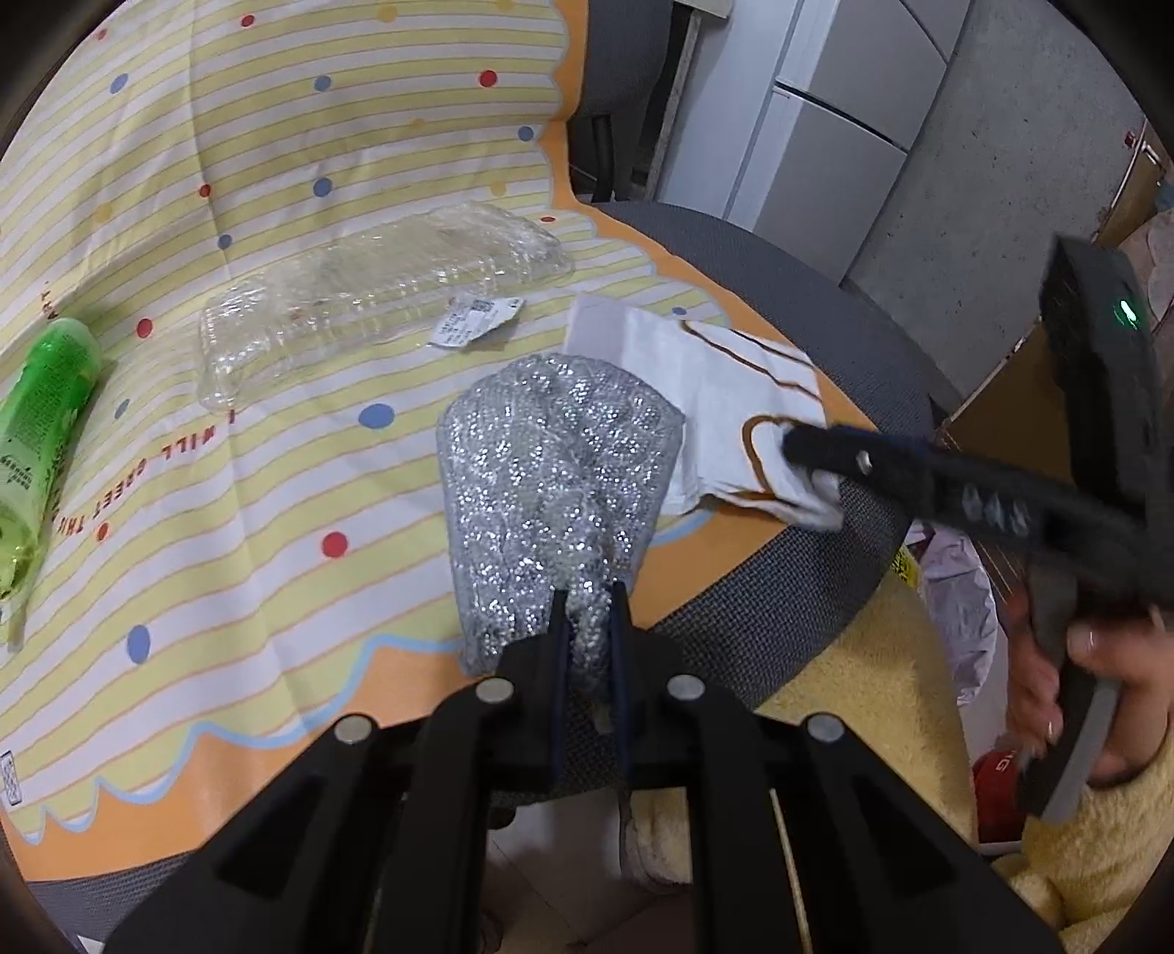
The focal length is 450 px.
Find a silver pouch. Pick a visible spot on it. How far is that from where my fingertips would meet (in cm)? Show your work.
Where the fingertips would meet: pixel (584, 613), depth ≈ 13.1 cm
Silver pouch: pixel (557, 500), depth ≈ 13.0 cm
Forward = object depth − fingertip depth = 13.0 − 13.1 = -0.1 cm
Right of the fingertips ≈ -0.8 cm
Down from the fingertips ≈ -3.3 cm
Straight-line distance = √(forward² + right² + down²) = √((-0.1)² + (-0.8)² + (-3.3)²) = 3.4 cm
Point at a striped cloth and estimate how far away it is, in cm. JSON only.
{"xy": [219, 478], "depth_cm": 14.1}
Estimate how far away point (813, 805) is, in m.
0.052
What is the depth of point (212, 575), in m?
0.121
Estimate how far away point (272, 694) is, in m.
0.106
